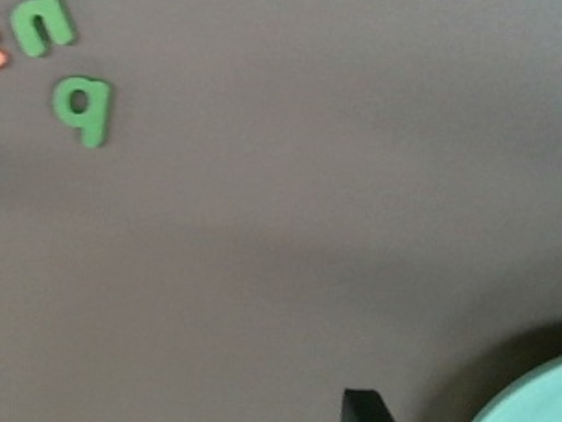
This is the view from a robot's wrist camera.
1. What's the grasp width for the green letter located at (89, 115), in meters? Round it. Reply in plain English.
Just about 0.03 meters.
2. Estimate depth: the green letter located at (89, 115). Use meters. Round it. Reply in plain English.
Depth: 0.34 meters.
